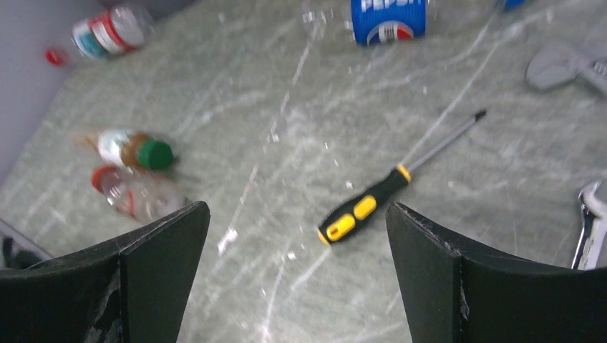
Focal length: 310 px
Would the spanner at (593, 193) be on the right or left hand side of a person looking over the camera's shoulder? right
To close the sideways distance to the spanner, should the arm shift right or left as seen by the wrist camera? right
